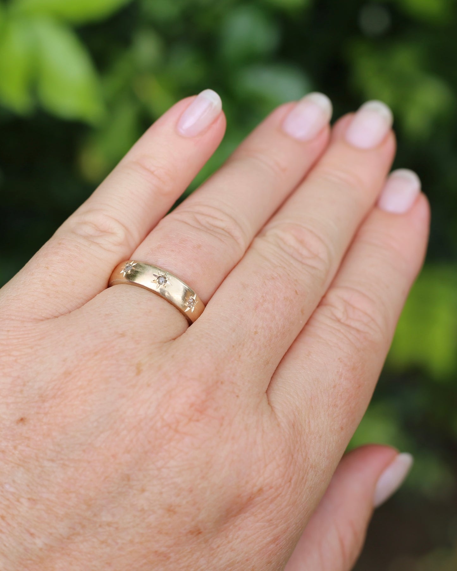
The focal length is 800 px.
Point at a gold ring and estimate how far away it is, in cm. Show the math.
Position in the image: (159, 286)
Edge pixels: (118, 265), (204, 308)
Span in the image = √((204 − 118)² + (308 − 265)²) = 96 px
Physical span ≈ 2.0 cm
Distance = focal length × physical span ÷ span in the image = 800 × 2.0 ÷ 96 = 16.7 cm
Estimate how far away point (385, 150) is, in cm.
20.9
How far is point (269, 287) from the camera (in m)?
0.174
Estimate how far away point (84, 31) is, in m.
0.219
